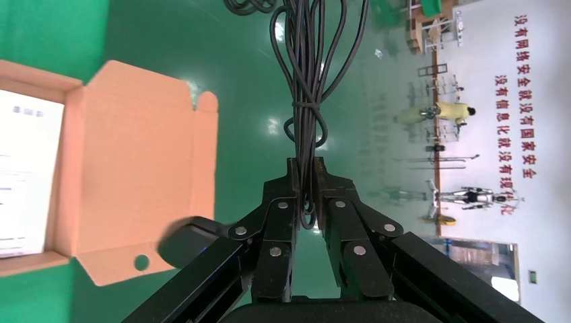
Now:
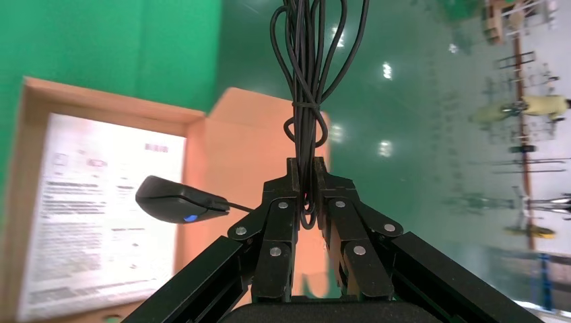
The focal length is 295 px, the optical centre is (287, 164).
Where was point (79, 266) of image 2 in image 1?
out of view
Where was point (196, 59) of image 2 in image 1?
[81, 30]
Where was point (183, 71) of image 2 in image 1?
[65, 41]
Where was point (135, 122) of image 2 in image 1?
[3, 84]
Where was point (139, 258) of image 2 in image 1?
[4, 216]
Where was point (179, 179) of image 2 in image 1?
[57, 145]
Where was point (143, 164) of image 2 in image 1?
[13, 127]
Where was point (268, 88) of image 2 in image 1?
[164, 67]
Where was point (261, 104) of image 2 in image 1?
[149, 80]
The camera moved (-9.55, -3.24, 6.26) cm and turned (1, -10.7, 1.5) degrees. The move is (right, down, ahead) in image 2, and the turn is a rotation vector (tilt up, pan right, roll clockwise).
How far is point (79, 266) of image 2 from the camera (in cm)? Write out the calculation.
Match in image 1: out of view, so can't triangulate
Estimated depth ≈ 31.7 cm
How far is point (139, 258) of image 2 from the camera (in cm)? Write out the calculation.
Match in image 1: (4, 216)
Lens distortion: small
Corrected for the turn = (4, 216) rotated by (-1, 10.7, -1.5) degrees = (95, 219)
Shift in x = 95 - 139 = -44 px
Pixels from centre = 95 - 287 = -192 px
Depth = (focal length * move right - pixels from centre * move ahead) / shift = (295 * (-9.55) - (-192) * 6.26) / (-44) = (-2817.25 - (-1201.92)) / (-44) = -1615.33 / (-44) = 36.7 cm
